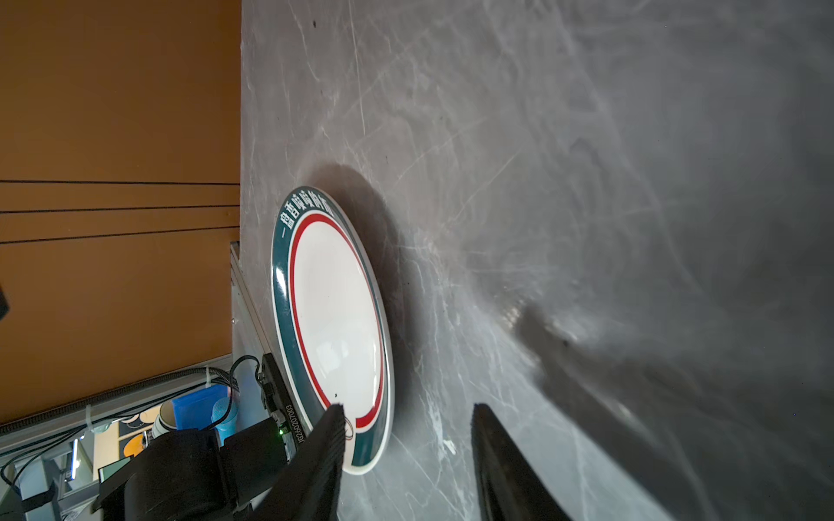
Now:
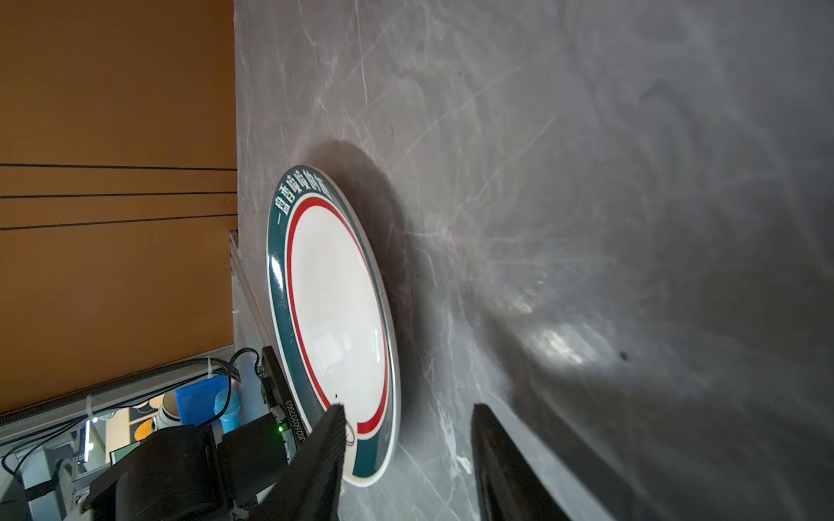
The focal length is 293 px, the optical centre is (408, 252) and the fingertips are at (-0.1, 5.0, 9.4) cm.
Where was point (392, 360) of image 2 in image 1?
[387, 358]
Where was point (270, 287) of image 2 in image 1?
[274, 295]
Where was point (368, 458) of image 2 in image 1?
[365, 449]
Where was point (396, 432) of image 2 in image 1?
[390, 424]
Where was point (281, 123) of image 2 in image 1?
[285, 145]
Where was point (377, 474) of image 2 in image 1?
[372, 462]
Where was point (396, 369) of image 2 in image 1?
[391, 366]
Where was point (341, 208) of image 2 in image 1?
[342, 224]
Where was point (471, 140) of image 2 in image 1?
[450, 171]
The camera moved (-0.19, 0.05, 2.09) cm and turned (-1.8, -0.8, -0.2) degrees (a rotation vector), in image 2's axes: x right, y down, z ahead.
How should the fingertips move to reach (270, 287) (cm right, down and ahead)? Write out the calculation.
Match in image 1: (274, 295)
Lens distortion: small
With the camera's turn undone = (274, 295) rotated by (1.8, 0.8, 0.2) degrees = (279, 285)
Parallax in x = 279 - 270 = 9 px, too small to triangulate
Depth ≈ 25.1 cm
Right of the camera ≈ -11.7 cm
Down from the camera ≈ 2.8 cm
From the fingertips = (right, down, depth) - fingertips = (-11.7, 2.8, 25.1) - (-0.1, 5.0, 9.4) = (-11.6, -2.2, 15.7) cm
Between the fingers? no
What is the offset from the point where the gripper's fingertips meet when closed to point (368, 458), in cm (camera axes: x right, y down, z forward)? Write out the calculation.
Match in image 1: (365, 449)
Lens distortion: small
With the camera's turn undone = (365, 449) rotated by (1.8, 0.8, 0.2) degrees = (369, 435)
Parallax in y = 435 - 458 = -23 px
Pixels from centre = 435 - 252 = 183 px
Depth = (focal length * move down - pixels from centre * move ahead) / parallax = (293 * 0.05 - 183 * 2.09) / (-23) = (14.65 - 382.47) / (-23) = -367.82 / (-23) = 16.0 cm
Right of the camera ≈ -2.1 cm
Down from the camera ≈ 10.6 cm
From the fingertips = (right, down, depth) - fingertips = (-2.1, 10.6, 16.0) - (-0.1, 5.0, 9.4) = (-2.0, 5.6, 6.6) cm
Between the fingers? no
